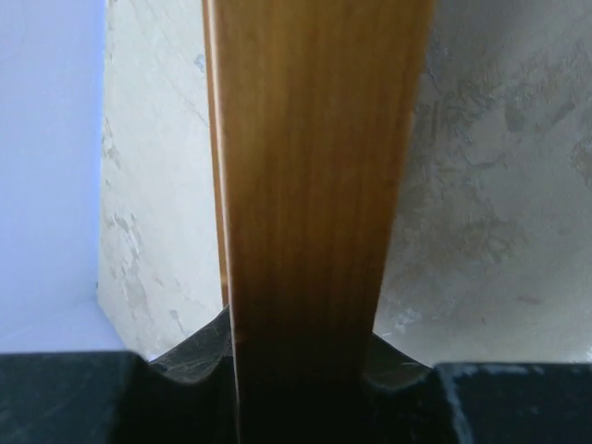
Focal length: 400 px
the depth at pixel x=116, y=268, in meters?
~0.770 meters

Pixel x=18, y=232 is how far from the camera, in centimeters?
~65.4 centimeters

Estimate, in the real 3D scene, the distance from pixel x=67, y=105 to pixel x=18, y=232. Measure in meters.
~0.254 meters

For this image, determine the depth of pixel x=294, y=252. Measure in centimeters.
~6.3 centimeters

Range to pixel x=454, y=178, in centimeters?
~24.7 centimeters

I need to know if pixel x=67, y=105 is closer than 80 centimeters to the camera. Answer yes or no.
yes

